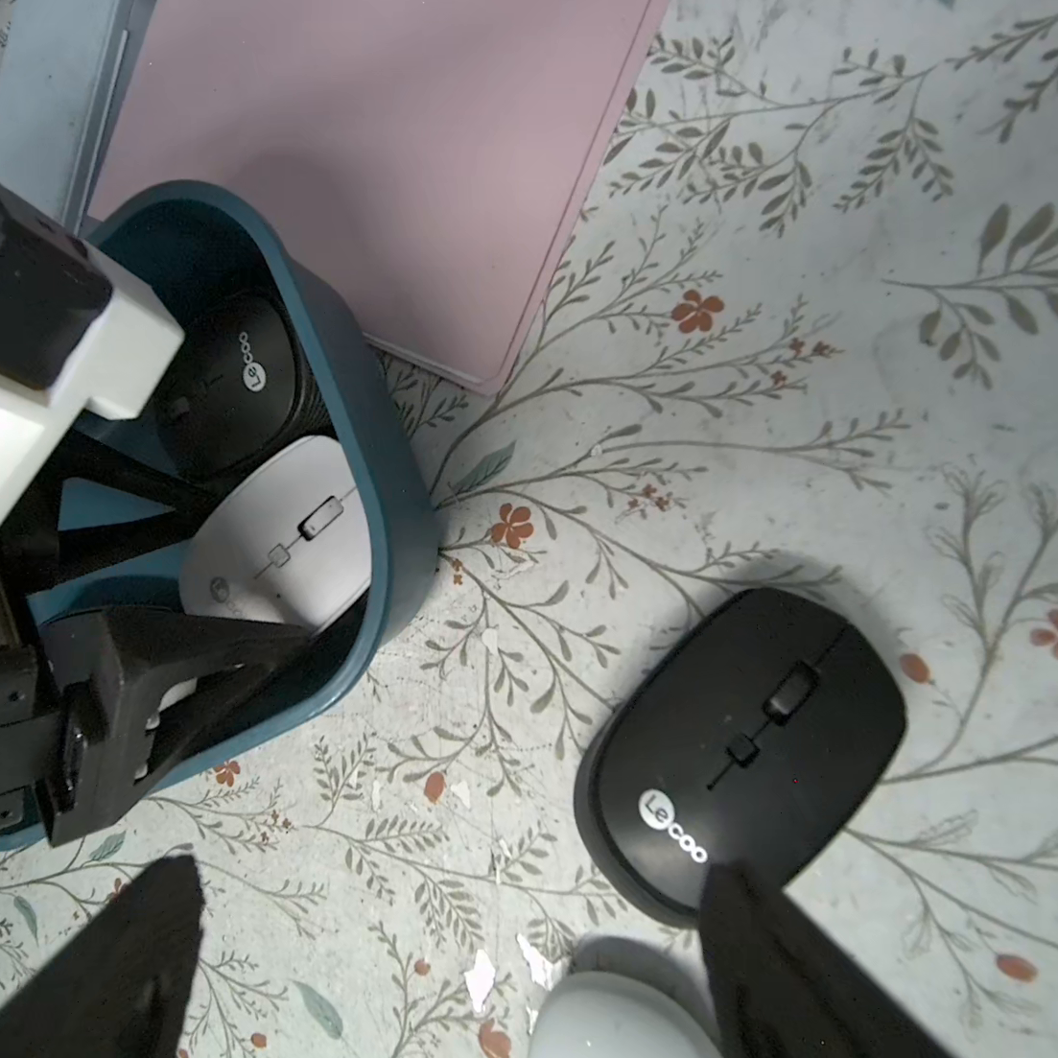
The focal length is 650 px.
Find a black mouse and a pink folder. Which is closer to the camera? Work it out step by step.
Black mouse: at (737, 763), depth ~ 17.1 cm
Pink folder: at (398, 99), depth ~ 26.0 cm
Compare the depths: 17.1 < 26.0
Closer: black mouse
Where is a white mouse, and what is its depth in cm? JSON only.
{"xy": [276, 563], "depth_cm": 22.0}
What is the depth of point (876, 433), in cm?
18.7
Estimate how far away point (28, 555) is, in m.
0.18
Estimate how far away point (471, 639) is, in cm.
23.7
